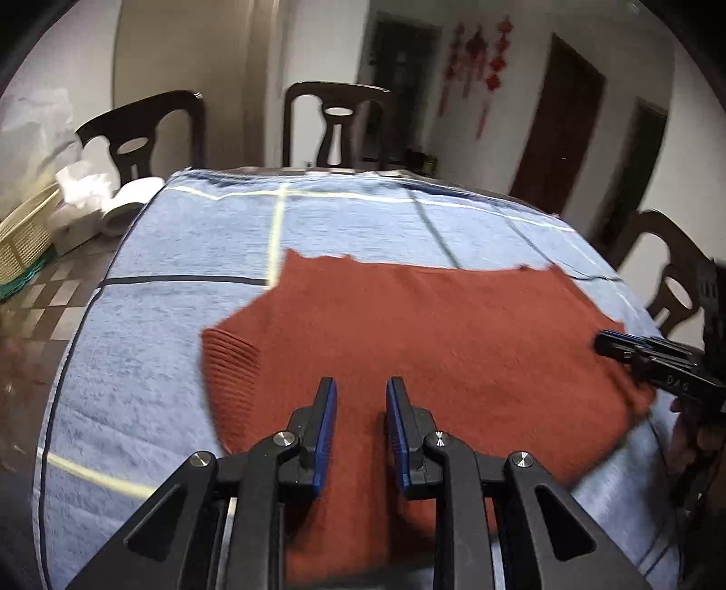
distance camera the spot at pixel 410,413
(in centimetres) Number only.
9.4
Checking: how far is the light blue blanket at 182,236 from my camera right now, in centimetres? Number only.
22.2
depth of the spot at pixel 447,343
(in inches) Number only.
6.5
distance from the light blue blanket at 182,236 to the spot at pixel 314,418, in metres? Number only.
0.229
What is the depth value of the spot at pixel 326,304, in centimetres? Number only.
17.3
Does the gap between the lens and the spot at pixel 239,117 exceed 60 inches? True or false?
false
